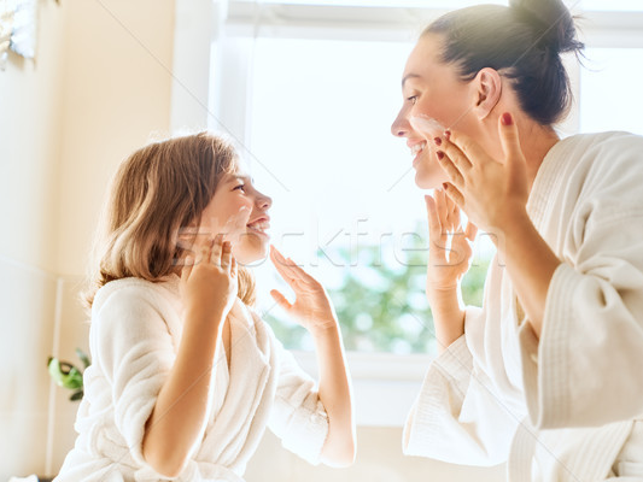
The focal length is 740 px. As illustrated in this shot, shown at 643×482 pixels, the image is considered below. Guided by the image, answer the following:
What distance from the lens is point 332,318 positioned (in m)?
1.32

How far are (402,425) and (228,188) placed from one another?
66cm

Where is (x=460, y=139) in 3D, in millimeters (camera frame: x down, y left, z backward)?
(-135, -184, -975)

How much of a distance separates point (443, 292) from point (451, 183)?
0.29 m

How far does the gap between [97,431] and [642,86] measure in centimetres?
147

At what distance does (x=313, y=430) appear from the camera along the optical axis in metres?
1.30

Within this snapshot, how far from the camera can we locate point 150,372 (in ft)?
3.42

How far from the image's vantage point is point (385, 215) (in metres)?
1.76

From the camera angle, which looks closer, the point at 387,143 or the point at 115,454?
the point at 115,454

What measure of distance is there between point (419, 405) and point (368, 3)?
1.03 meters

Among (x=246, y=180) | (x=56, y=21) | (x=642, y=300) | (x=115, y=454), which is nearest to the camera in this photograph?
(x=642, y=300)

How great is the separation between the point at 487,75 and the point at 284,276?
0.50 meters

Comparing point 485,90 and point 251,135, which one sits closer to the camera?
point 485,90

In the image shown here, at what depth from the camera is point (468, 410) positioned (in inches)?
49.5

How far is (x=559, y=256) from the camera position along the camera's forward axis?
1.02 meters

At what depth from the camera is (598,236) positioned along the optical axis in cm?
84

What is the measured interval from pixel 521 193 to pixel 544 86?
405 millimetres

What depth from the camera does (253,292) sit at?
4.68ft

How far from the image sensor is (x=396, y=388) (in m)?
1.64

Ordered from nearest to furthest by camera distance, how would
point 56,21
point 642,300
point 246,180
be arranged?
point 642,300 < point 246,180 < point 56,21

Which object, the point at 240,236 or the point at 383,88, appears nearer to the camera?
the point at 240,236

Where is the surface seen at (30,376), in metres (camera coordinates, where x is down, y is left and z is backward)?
(0.28, 0.60, -1.55)

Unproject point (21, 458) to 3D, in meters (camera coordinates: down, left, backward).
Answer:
(0.44, 0.60, -1.49)
